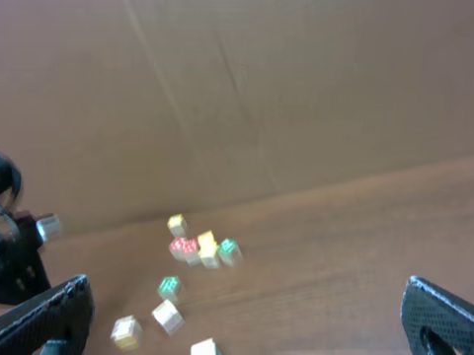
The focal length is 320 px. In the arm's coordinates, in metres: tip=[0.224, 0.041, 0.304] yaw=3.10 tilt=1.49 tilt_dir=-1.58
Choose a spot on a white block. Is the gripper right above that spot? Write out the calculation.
White block: pixel (166, 315)
Spot straight below the gripper: below the picture
Gap right in the picture: about -0.238 m
Gap up in the picture: about 0.252 m
Picture right, in the arm's axes = (cos(yaw), sin(yaw)) = (cos(3.10), sin(3.10)) = (-0.999, 0.042)
Picture up, in the arm's axes = (-sin(yaw), cos(yaw)) = (-0.042, -0.999)
Move = gap right * picture right + gap up * picture up = -0.238 * (-0.999, 0.042) + 0.252 * (-0.042, -0.999) = (0.227, -0.262) m
Target = tip + move = (0.224, 0.041) + (0.227, -0.262) = (0.451, -0.221) m
Distance to move = sqrt(0.227^2 + (-0.262)^2) = 0.347 m
Lined up (within 0.02 m)? 0.347 >= 0.02, so no
